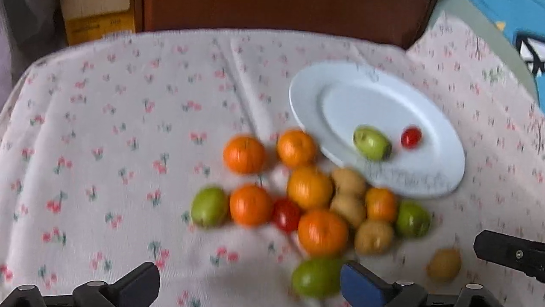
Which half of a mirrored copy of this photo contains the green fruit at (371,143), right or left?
left
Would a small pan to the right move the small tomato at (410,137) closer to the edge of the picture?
no
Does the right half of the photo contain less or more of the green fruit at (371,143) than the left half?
more
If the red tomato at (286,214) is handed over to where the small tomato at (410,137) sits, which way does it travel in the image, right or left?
right
